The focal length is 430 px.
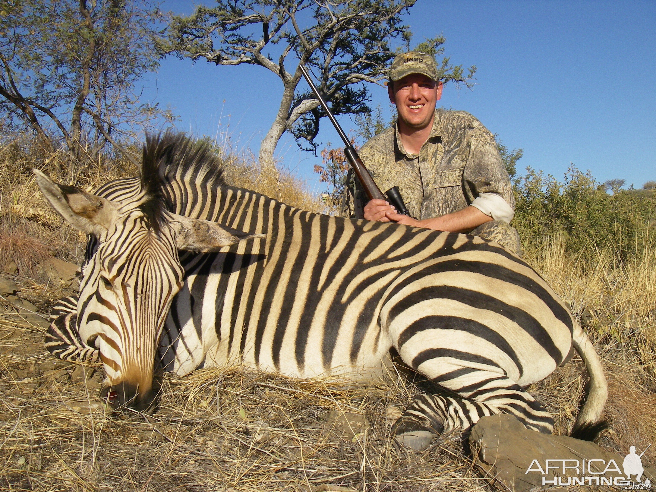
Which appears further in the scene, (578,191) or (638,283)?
(578,191)

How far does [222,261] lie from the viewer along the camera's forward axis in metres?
2.83

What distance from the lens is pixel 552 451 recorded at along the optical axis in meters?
1.96

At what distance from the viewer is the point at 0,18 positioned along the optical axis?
6.19 m

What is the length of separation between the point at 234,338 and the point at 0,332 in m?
1.78

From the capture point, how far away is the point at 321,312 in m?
2.69

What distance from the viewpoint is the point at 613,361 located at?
141 inches

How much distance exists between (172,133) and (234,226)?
0.84 meters

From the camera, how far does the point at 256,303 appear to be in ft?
9.14

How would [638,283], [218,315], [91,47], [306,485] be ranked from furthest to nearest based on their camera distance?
[91,47], [638,283], [218,315], [306,485]

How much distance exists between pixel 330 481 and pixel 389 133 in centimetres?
408

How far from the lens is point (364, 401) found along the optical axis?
2666 mm

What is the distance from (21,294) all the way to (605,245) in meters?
7.11

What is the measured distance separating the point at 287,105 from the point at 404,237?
15.5m

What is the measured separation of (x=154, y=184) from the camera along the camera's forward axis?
2383 mm

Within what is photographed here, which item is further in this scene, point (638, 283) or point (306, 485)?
point (638, 283)

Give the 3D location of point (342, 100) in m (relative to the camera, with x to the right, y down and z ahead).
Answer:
(0.67, -6.59, 19.48)

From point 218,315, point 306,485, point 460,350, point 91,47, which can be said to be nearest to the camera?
point 306,485

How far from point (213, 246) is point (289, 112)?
54.8 feet

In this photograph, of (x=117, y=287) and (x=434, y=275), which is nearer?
(x=117, y=287)

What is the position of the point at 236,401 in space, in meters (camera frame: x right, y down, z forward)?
(-0.54, 0.92, 2.54)

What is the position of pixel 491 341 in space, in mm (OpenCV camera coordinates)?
(881, 512, 2316)

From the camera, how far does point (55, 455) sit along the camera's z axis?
1.91 m
